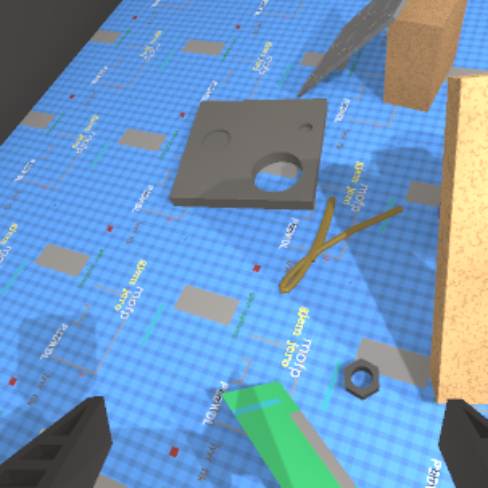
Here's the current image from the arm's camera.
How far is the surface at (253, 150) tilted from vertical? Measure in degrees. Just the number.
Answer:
89
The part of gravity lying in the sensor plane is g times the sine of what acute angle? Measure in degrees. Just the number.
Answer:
35
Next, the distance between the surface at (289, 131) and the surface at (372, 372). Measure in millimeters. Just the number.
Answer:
269
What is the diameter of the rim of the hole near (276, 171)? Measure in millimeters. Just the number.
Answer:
52
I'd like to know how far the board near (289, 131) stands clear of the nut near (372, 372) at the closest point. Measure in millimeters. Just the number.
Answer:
158
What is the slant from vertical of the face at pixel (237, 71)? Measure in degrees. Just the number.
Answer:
90
